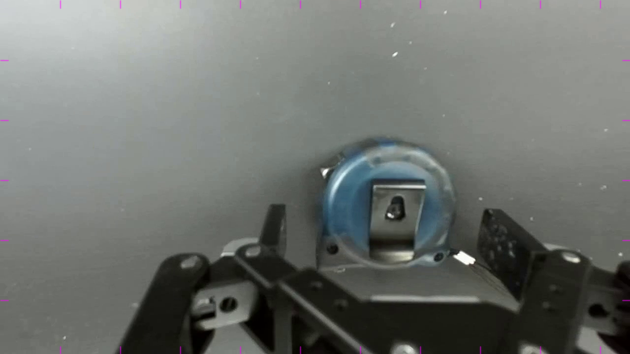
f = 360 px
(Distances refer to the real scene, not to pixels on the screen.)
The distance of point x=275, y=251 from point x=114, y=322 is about 0.145 meters.
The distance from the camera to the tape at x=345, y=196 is 0.171 meters.
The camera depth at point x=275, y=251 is 0.126 meters.
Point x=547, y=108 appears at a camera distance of 0.176 meters.
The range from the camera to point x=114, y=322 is 0.209 meters.
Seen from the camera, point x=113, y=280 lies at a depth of 0.203 meters.
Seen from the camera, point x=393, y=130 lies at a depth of 0.180 meters.
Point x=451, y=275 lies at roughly 0.199 meters from the camera.
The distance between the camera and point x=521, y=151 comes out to 0.181 meters.
